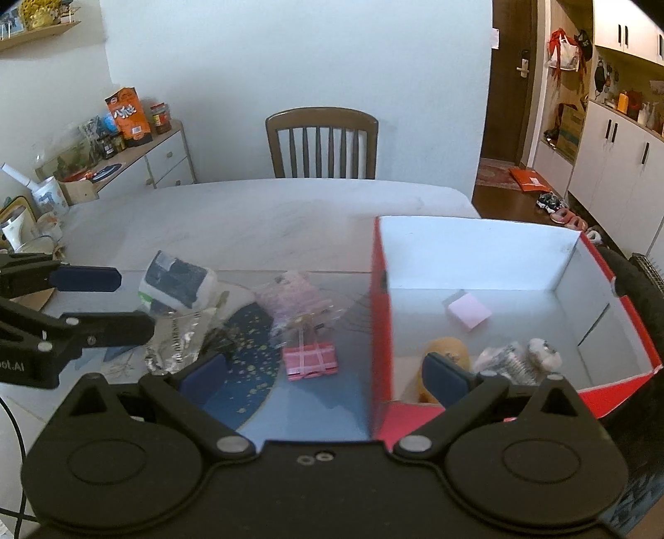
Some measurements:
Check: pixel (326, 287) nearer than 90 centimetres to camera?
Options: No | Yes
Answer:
Yes
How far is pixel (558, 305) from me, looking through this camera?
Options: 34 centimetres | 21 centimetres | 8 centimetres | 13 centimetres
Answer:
34 centimetres
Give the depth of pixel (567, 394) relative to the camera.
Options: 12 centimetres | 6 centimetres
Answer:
6 centimetres
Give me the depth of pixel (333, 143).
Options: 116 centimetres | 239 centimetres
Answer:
116 centimetres
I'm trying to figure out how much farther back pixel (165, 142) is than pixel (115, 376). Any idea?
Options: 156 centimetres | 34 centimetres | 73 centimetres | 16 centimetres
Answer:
73 centimetres
